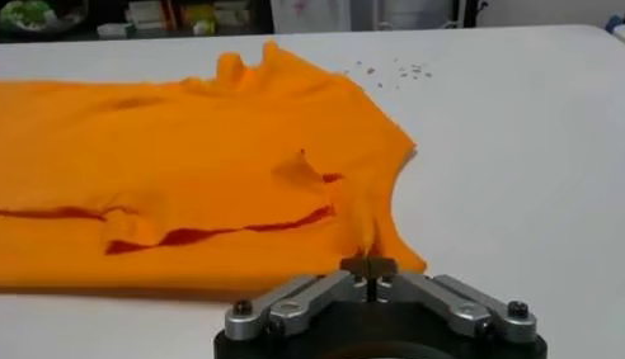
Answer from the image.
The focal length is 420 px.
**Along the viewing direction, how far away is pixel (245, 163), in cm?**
Approx. 34.9 cm.

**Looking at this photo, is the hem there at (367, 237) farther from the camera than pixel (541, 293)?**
Yep.

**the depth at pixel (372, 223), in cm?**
Approx. 27.6 cm.

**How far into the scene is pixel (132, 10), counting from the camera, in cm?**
Approx. 182.5 cm.

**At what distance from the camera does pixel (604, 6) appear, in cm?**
Approx. 174.4 cm.

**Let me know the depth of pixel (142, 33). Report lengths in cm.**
Approx. 180.8 cm.

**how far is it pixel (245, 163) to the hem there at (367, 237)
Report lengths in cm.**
Approx. 13.3 cm.

